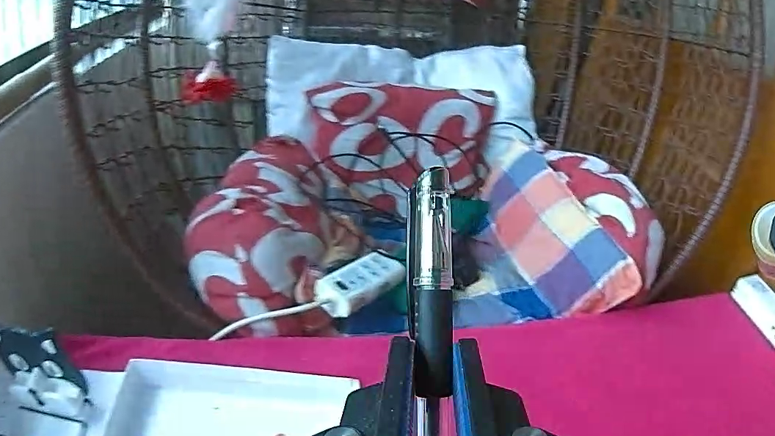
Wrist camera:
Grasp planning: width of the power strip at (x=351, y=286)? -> 5.9 cm
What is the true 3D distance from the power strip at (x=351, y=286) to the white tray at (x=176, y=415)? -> 26.1 cm
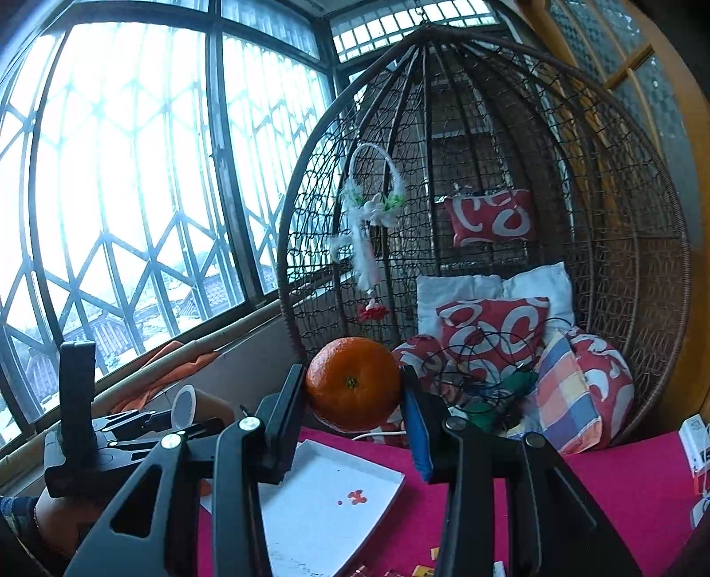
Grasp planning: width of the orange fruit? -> 3.7 cm
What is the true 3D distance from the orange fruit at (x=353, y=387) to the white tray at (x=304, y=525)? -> 48.0 cm
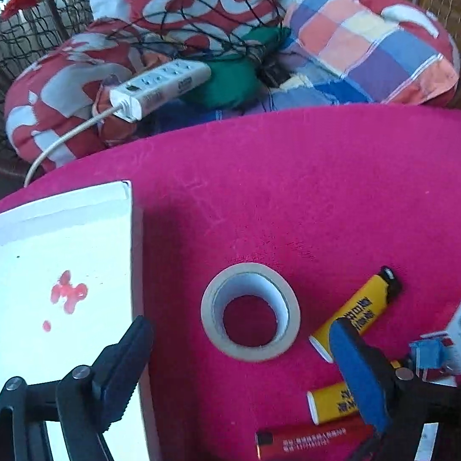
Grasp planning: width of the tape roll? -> 4.8 cm
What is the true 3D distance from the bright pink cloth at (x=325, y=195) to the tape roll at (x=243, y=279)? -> 11.0 cm
